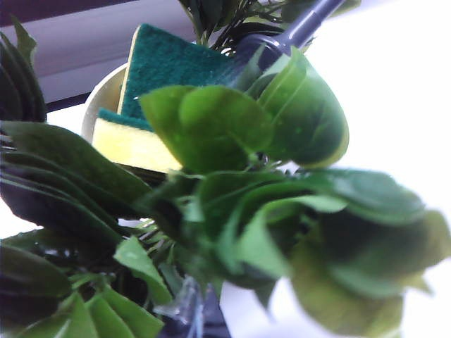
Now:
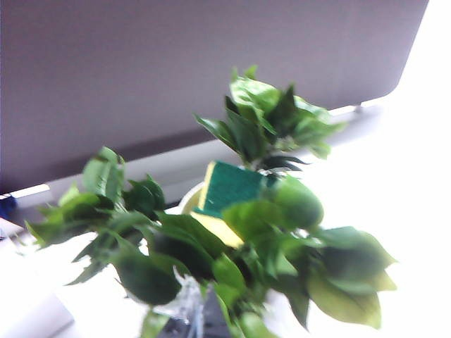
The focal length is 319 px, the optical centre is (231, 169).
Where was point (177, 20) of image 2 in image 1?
out of view
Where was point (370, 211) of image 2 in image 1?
[355, 111]
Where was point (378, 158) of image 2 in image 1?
[371, 40]
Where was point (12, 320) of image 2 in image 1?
out of view
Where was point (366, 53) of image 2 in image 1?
out of view
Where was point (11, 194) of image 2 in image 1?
out of view
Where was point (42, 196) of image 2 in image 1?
out of view
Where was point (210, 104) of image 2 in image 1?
out of view
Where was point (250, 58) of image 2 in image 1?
out of view
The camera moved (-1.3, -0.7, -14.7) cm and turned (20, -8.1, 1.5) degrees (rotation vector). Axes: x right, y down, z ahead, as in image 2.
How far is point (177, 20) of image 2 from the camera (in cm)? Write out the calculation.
Match in image 1: out of view, so can't triangulate
Estimated depth ~ 49.9 cm
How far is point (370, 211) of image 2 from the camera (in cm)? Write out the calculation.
Match in image 1: (355, 111)
Lens distortion: small
Corrected for the turn = (355, 111) rotated by (-20, 8.1, -1.5) degrees = (410, 219)
Shift in x = 410 - 370 = 40 px
Pixels from centre = 410 - 231 = 179 px
Depth = (focal length * move right - pixels from centre * move ahead) / shift = (319 * (-1.3) - 179 * (-14.7)) / 40 = (-414.7 - (-2631.3)) / 40 = 2216.6 / 40 = 55.4 cm
